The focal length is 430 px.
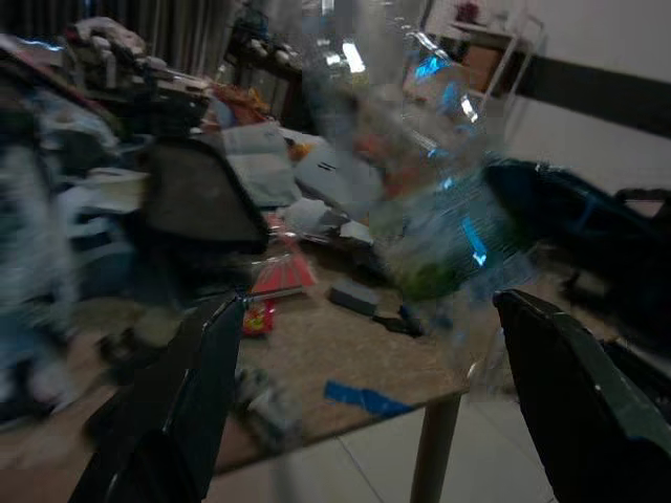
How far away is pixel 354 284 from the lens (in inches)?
16.52

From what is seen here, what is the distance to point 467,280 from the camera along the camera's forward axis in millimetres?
181

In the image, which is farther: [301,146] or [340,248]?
[301,146]

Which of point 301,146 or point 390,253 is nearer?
point 390,253

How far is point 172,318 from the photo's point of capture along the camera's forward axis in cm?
29.9

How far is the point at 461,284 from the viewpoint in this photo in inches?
7.16

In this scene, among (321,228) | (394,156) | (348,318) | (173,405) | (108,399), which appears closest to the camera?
(173,405)

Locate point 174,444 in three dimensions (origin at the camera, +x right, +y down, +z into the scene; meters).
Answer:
(-0.025, 0.030, 0.065)

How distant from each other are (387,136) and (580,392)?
0.140 metres

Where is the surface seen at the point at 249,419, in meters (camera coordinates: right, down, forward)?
(-0.054, 0.102, 0.251)

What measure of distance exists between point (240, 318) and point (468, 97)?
0.477ft

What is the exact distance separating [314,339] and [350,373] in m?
0.042

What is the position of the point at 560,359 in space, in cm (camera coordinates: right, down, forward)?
(4.1, 2.1, 7.9)

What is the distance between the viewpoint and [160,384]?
0.071 meters

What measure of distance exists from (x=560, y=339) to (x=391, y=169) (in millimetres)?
124

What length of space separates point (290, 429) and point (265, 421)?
0.015m

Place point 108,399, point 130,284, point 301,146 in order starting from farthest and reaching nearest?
point 301,146, point 130,284, point 108,399

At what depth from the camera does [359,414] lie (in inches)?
11.15

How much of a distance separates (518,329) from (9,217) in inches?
10.50

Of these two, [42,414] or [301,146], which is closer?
[42,414]

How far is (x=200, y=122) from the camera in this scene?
57.6 centimetres

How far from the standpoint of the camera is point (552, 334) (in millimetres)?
83

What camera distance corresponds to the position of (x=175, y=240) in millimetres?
300
